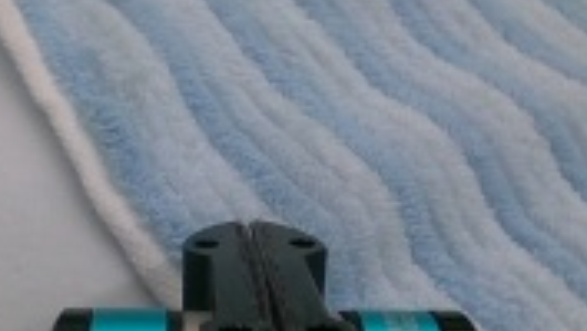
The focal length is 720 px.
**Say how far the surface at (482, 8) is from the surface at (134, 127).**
9.2 centimeters

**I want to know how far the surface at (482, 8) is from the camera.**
18.2 centimeters

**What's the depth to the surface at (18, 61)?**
13.8 centimeters

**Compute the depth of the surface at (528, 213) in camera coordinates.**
14.4 centimeters

